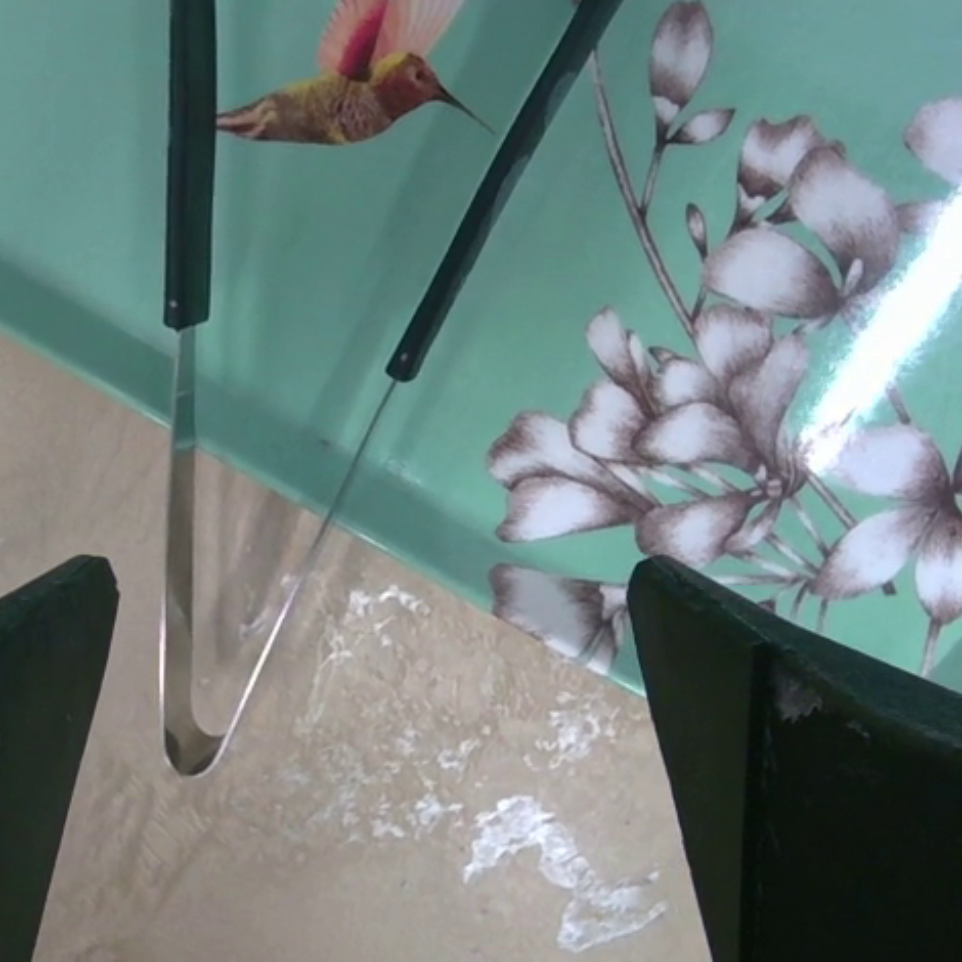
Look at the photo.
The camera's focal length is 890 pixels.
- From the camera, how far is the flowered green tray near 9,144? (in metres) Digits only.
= 0.213
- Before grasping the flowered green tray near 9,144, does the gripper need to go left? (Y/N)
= Y.
